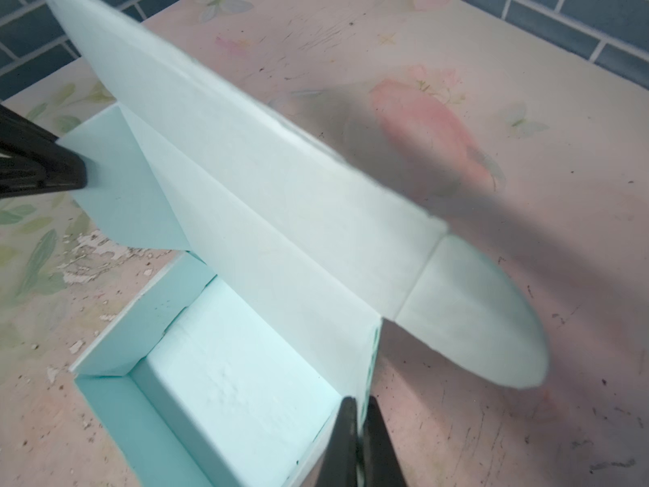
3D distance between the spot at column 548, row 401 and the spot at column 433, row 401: 7.8 cm.
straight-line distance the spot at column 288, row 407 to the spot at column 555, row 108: 36.5 cm.
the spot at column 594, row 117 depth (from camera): 25.0 cm.
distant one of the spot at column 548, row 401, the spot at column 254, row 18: The spot at column 254, row 18.
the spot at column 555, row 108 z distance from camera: 26.3 cm.
